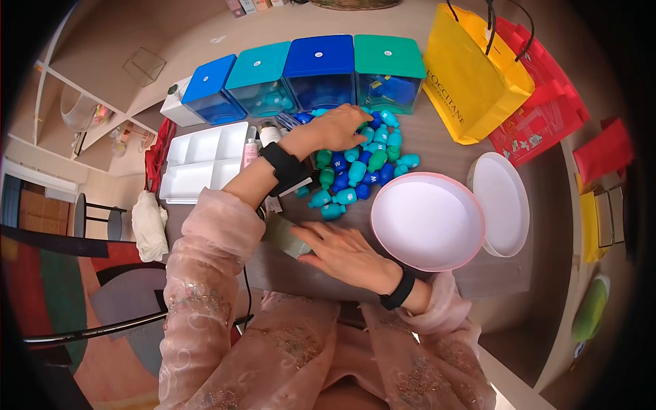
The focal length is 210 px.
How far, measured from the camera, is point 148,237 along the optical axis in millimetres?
398

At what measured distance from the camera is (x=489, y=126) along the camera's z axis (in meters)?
0.250

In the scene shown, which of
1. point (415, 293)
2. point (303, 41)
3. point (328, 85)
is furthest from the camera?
point (328, 85)

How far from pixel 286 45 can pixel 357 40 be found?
13.9cm

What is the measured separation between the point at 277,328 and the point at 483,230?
1.143 ft

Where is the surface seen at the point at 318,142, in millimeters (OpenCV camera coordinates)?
(-1, -90, 256)

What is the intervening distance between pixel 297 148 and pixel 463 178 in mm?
324

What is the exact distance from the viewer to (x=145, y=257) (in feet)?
1.249

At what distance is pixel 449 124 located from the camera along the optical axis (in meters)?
0.346

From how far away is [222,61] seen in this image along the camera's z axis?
1.105ft

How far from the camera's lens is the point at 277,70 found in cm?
30.5

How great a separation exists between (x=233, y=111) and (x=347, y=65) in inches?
11.57

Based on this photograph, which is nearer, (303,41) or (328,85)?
(303,41)

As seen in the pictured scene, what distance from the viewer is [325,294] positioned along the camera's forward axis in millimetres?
375

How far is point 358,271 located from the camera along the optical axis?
264 mm

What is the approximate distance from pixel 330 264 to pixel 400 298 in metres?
0.108

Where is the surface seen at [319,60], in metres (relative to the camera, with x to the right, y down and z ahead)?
(0.000, -0.263, 0.292)

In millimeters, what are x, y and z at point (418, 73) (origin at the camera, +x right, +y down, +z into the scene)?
(163, -230, 261)

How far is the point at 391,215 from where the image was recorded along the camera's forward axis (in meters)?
0.359

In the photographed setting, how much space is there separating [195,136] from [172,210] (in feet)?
0.646

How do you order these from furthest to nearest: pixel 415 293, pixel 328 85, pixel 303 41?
pixel 328 85, pixel 303 41, pixel 415 293

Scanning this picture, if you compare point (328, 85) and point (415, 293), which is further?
point (328, 85)
